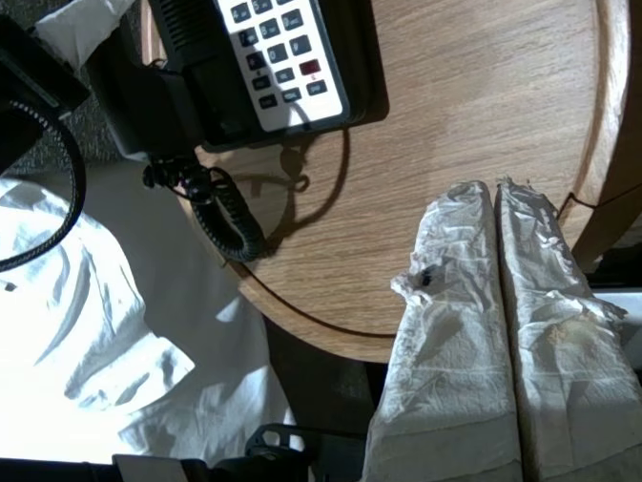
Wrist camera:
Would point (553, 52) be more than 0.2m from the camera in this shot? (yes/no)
yes
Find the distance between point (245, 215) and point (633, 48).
roughly 0.314m
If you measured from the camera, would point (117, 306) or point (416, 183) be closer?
point (416, 183)
